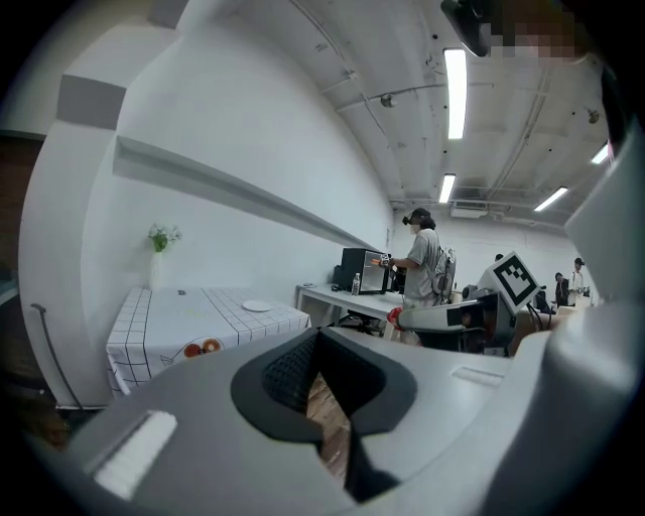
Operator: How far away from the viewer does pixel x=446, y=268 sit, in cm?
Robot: Roughly 106.6 centimeters.
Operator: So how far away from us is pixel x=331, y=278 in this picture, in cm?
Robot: Looks like 211.2 centimeters.
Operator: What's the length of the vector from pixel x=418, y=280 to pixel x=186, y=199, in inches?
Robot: It comes to 70.3 inches.
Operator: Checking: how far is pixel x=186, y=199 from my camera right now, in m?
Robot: Approximately 0.697 meters.
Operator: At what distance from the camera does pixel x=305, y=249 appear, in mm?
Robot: It's about 1624 millimeters away.
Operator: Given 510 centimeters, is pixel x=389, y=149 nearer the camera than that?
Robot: yes
